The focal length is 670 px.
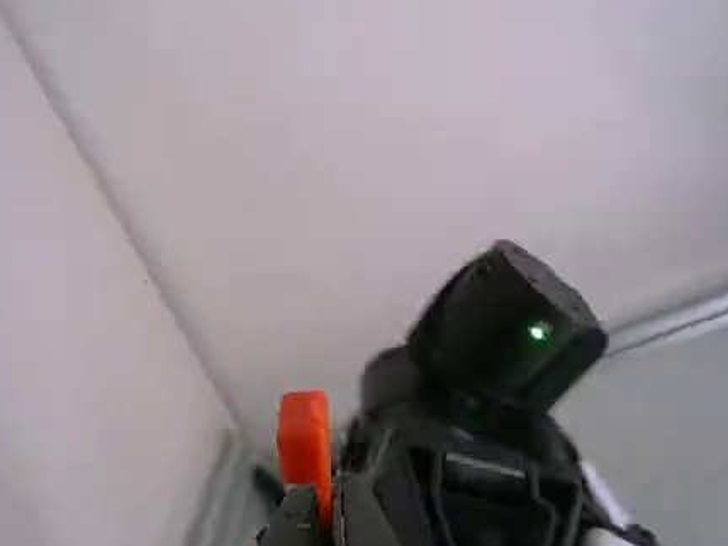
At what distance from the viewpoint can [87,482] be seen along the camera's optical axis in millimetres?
661

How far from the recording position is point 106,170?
3.052 feet

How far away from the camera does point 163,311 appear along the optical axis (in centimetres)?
97.3

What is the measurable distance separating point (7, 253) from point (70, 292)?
98mm

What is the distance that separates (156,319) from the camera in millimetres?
945

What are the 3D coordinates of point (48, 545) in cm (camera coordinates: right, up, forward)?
(-28.4, -24.5, 57.6)

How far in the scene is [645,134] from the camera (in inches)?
35.54

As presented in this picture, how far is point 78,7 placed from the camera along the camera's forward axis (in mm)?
861

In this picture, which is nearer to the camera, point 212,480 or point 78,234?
point 78,234

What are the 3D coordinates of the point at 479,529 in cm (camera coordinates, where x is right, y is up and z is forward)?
(3.8, -8.6, 22.3)

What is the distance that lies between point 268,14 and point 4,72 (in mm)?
347

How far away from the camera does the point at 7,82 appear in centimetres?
80.9

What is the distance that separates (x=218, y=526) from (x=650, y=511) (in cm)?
67.8

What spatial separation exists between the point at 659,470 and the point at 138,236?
2.834 feet

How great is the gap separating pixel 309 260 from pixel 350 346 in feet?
0.490

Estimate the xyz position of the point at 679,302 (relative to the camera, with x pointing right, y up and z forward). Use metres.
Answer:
(0.453, -0.043, 0.977)

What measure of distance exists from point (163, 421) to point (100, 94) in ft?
1.498

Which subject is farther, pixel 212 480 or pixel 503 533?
pixel 212 480

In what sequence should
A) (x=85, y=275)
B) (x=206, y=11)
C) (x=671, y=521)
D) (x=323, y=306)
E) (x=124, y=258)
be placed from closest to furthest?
(x=85, y=275) → (x=206, y=11) → (x=124, y=258) → (x=323, y=306) → (x=671, y=521)

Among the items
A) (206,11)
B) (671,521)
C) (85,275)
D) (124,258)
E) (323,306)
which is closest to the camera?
(85,275)

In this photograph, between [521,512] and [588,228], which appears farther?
[588,228]

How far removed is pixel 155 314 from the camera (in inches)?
37.25

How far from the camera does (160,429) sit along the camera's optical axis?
2.728 feet
